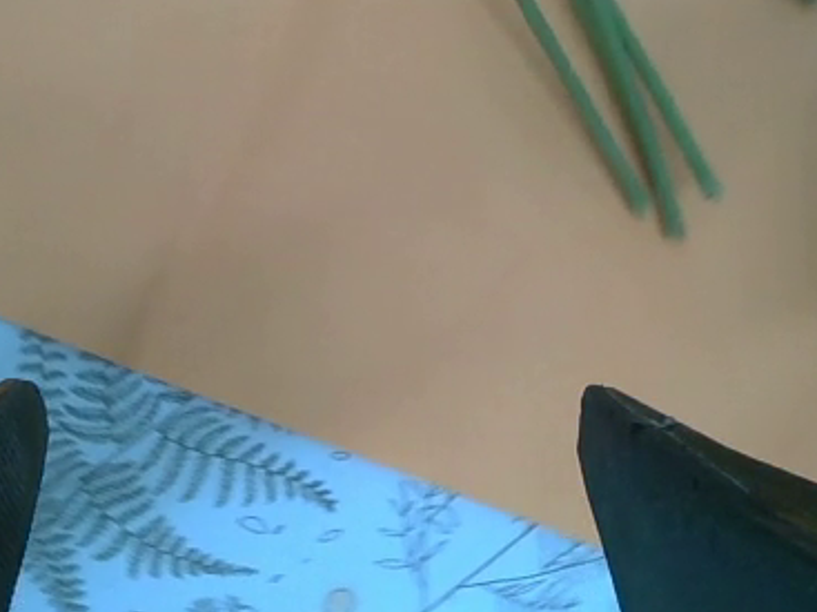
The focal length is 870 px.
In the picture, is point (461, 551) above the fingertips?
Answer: No.
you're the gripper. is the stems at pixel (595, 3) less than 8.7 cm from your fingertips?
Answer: No.
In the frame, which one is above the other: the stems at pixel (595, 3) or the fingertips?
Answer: The stems at pixel (595, 3).
